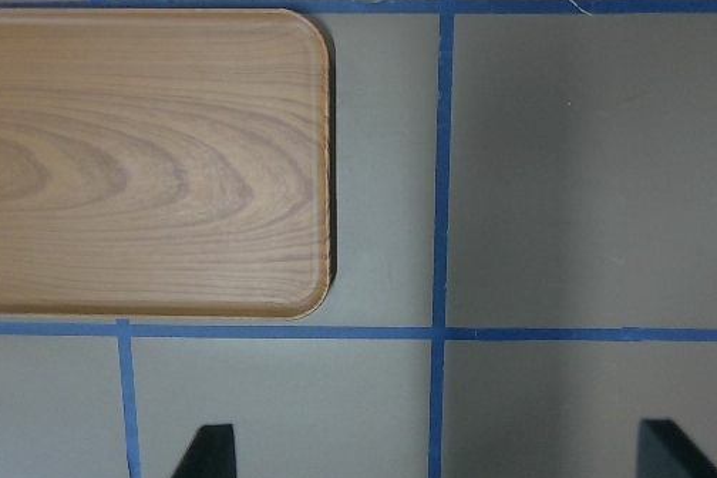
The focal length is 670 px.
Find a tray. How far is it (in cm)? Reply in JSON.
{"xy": [125, 160], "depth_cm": 47.8}
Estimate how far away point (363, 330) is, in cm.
50.3
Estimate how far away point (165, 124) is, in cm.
47.2
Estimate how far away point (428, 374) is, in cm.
51.0
